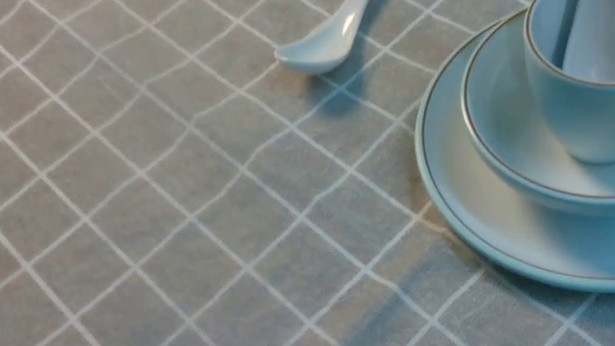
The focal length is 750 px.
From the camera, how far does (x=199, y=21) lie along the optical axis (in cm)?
50.6

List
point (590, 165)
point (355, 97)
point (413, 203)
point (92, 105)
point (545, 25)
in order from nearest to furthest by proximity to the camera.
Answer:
point (545, 25)
point (590, 165)
point (413, 203)
point (355, 97)
point (92, 105)

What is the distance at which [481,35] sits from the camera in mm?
423

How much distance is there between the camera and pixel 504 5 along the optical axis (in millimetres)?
451

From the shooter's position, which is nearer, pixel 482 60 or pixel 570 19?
pixel 570 19

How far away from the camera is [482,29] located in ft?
1.417

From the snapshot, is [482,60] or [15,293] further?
[15,293]

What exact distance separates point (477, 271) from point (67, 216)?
230 millimetres

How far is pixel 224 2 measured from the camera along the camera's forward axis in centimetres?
51.1

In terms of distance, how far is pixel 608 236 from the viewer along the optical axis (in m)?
0.336

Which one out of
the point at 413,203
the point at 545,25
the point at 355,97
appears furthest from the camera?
the point at 355,97

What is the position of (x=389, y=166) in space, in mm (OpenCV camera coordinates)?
(44, -3, 402)

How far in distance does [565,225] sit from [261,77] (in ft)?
0.681

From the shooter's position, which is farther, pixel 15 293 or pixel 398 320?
pixel 15 293

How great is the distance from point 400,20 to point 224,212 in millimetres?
164

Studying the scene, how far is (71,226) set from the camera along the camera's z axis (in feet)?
1.411

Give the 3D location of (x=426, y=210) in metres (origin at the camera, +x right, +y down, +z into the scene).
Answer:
(0.061, 0.019, 0.380)

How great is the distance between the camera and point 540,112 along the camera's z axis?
0.340 meters

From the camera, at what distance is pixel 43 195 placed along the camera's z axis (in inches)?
17.65

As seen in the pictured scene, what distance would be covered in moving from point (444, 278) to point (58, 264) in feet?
0.678

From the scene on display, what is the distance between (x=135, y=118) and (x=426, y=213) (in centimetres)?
19.3

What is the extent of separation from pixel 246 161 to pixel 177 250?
6.3 cm

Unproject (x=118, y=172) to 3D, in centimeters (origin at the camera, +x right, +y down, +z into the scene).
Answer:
(-10.7, 0.0, 44.5)
